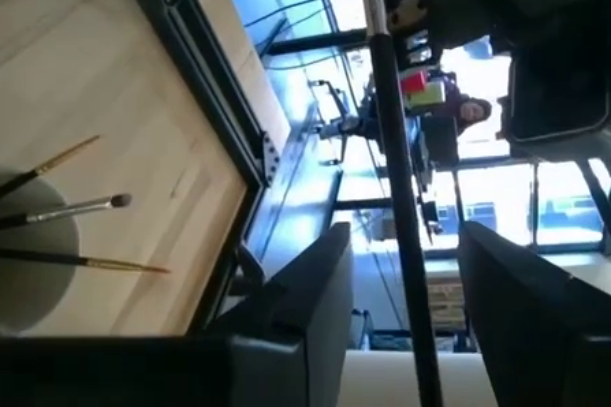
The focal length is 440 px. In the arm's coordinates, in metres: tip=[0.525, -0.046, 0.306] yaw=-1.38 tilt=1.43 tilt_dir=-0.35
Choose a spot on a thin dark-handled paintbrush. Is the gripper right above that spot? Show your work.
Thin dark-handled paintbrush: at (8, 187)
Going straight down, the gripper lands: left of the image
Gap right in the image: about 0.031 m
Gap up in the image: about 0.068 m
Image right, in the arm's axes = (cos(yaw), sin(yaw)) = (cos(-1.38), sin(-1.38)) = (0.190, -0.982)
Image up, in the arm's axes = (-sin(yaw), cos(yaw)) = (0.982, 0.190)
Move = gap right * image right + gap up * image up = 0.031 * (0.190, -0.982) + 0.068 * (0.982, 0.190) = (0.073, -0.018) m
New position = tip + move = (0.525, -0.046) + (0.073, -0.018) = (0.598, -0.064) m
Length of the move = sqrt(0.073^2 + (-0.018)^2) = 0.075 m
Lined up (within 0.02 m)? 0.075 >= 0.02, so no
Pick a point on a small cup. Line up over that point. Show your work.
Small cup: at (21, 288)
Going straight down, the gripper lands: left of the image
Gap right in the image: about 0.068 m
Gap up in the image: about 0.032 m
Image right, in the arm's axes = (cos(yaw), sin(yaw)) = (cos(-1.38), sin(-1.38)) = (0.190, -0.982)
Image up, in the arm's axes = (-sin(yaw), cos(yaw)) = (0.982, 0.190)
Move = gap right * image right + gap up * image up = 0.068 * (0.190, -0.982) + 0.032 * (0.982, 0.190) = (0.044, -0.061) m
New position = tip + move = (0.525, -0.046) + (0.044, -0.061) = (0.569, -0.107) m
Length of the move = sqrt(0.044^2 + (-0.061)^2) = 0.075 m
Lined up already (within 0.02 m)? 0.075 >= 0.02, so no
